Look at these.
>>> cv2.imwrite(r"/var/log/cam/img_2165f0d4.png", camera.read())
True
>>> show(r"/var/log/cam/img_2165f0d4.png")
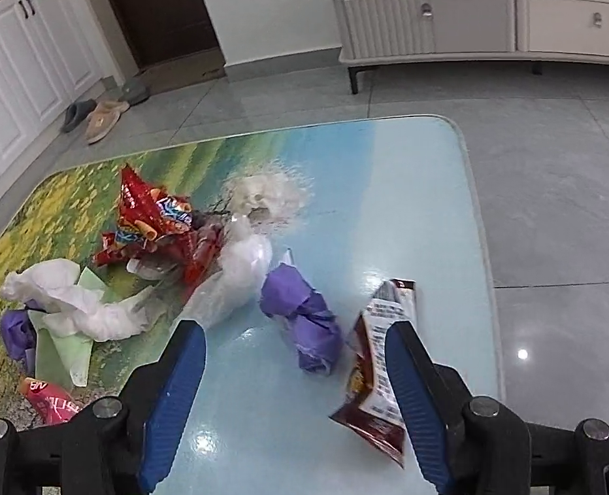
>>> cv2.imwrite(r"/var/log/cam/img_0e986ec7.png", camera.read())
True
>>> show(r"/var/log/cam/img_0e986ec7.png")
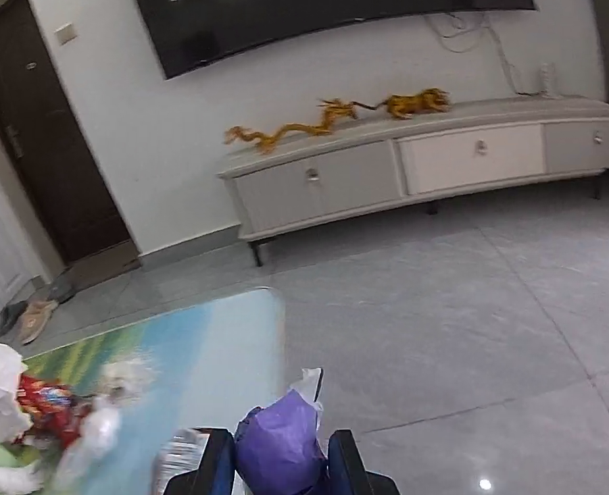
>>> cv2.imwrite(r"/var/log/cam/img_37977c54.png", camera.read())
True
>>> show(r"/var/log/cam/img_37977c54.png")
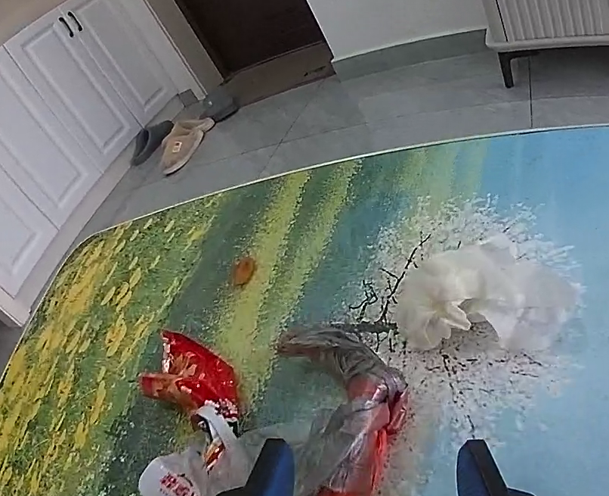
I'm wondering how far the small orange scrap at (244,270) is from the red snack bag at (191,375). Approx. 76 mm
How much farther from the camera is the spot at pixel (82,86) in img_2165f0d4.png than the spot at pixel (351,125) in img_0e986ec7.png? 646 mm
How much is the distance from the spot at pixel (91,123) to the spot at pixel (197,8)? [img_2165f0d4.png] Approx. 994 mm
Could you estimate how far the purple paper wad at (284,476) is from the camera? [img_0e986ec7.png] Approx. 97 mm
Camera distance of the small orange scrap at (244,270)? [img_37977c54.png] Approx. 255 mm
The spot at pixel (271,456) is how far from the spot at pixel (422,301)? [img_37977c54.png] Approx. 82 mm
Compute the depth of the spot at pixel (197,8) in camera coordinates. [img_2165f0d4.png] Approx. 2098 mm
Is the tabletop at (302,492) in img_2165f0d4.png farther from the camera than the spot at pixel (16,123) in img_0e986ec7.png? Nope
